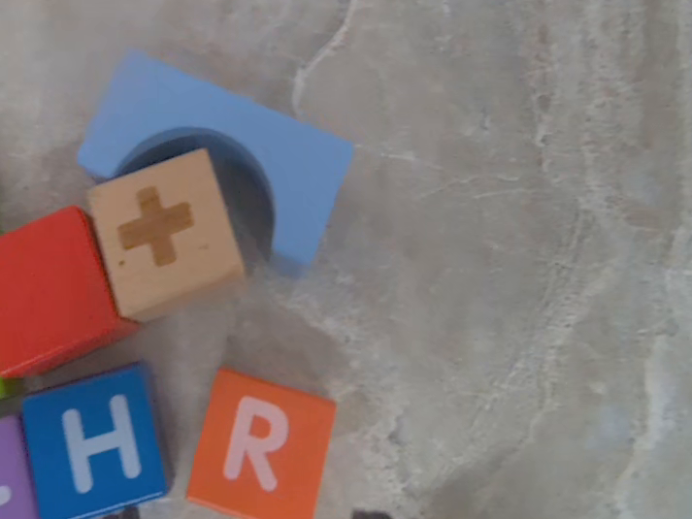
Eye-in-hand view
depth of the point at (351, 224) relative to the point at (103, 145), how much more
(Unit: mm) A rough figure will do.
~38 millimeters.
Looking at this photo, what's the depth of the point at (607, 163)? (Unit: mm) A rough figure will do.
~197 millimeters.
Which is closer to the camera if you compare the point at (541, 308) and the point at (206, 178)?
The point at (206, 178).
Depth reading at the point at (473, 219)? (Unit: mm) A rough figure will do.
~190 millimeters.
